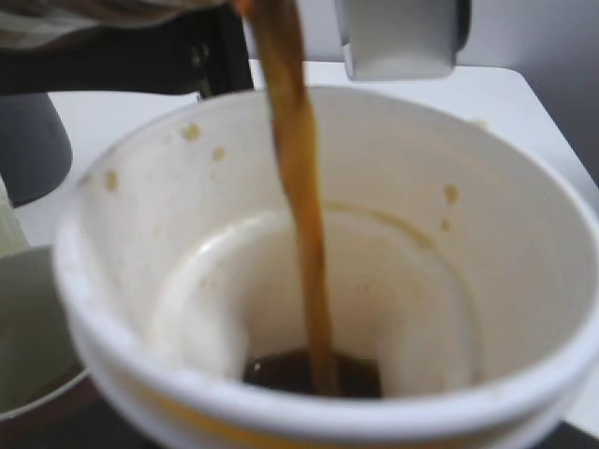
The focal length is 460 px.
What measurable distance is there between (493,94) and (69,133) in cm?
45.0

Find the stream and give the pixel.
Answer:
[299, 187]

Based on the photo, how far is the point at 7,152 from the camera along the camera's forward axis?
330 mm

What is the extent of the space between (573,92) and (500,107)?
166 millimetres

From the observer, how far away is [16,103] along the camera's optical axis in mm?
327

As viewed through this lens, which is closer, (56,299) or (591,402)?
(56,299)

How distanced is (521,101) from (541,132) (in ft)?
0.232

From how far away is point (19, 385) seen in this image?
19.9 cm

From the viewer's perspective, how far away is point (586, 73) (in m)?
0.574

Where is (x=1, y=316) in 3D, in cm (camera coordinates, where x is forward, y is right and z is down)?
(18.6, -12.0, 4.3)

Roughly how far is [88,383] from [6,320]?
7.3cm

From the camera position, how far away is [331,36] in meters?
0.613

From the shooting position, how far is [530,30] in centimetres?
55.9

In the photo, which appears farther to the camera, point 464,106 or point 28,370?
point 464,106

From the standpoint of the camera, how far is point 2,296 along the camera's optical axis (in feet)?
0.607

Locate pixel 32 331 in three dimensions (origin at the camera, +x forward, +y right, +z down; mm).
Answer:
(191, -110, 50)

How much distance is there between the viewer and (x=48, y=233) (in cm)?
33.2
